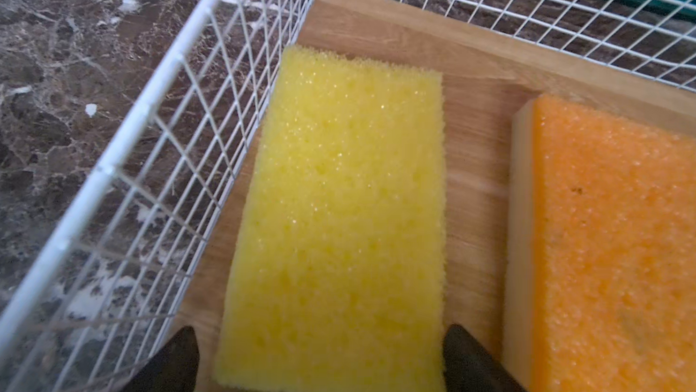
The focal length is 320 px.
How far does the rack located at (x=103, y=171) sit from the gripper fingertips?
72 mm.
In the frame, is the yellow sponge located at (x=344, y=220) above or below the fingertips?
Above.
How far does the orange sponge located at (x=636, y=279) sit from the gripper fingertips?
112 mm.
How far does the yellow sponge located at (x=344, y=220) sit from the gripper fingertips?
38 mm.
